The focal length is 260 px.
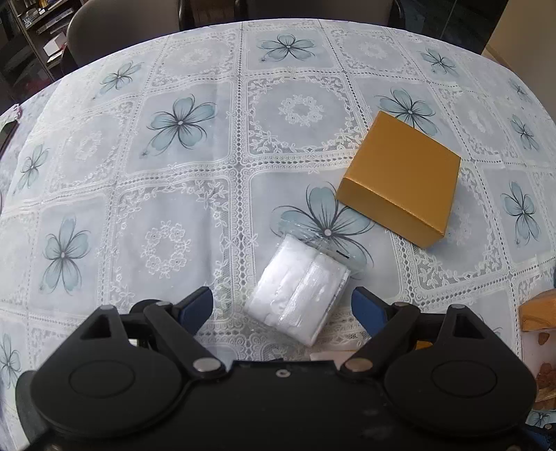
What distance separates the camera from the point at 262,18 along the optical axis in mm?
661

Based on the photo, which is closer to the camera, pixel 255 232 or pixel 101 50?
pixel 255 232

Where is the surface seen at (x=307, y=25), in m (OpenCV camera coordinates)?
(0.036, -0.325, 0.323)

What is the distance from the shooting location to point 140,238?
19.7 centimetres

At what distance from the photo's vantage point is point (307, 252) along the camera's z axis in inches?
6.62

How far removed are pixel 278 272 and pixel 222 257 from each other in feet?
0.167

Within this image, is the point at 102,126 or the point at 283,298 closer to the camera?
the point at 283,298

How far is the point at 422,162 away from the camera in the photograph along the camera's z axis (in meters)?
0.184

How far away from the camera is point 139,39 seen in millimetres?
611

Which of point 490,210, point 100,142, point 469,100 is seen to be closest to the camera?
point 490,210

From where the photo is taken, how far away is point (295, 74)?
27.1 centimetres

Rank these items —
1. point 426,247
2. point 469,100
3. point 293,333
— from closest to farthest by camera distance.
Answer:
point 293,333 < point 426,247 < point 469,100

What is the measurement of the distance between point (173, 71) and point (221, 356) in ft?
1.101

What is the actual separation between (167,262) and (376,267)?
6.46 inches

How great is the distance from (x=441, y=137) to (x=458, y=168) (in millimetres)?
83

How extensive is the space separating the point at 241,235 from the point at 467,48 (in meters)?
2.271

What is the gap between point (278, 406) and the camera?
0.047 m

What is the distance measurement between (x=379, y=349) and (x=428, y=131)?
0.873 ft

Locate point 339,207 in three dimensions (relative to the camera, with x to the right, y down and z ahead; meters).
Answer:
(0.045, -0.017, 0.209)

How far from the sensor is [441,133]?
0.246 metres

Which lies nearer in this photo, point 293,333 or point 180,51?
point 293,333

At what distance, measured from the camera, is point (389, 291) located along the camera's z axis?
0.185 metres

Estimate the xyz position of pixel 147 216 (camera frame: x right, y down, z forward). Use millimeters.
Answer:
(-119, -10, 204)
